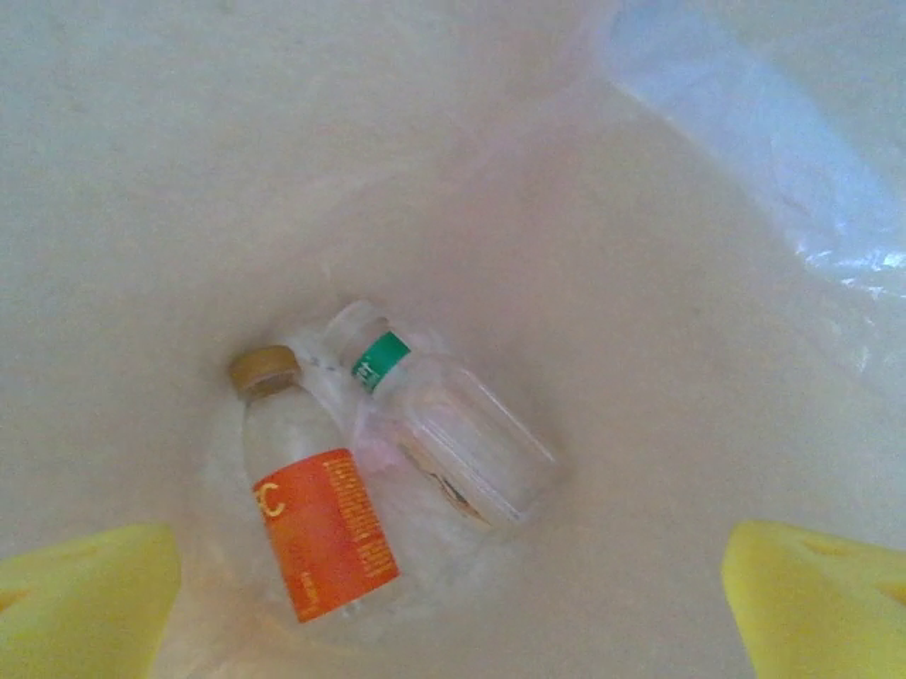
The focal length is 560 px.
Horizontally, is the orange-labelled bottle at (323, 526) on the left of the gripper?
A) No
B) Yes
B
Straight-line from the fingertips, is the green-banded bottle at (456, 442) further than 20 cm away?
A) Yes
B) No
A
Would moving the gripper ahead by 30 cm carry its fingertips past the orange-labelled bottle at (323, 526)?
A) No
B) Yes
B
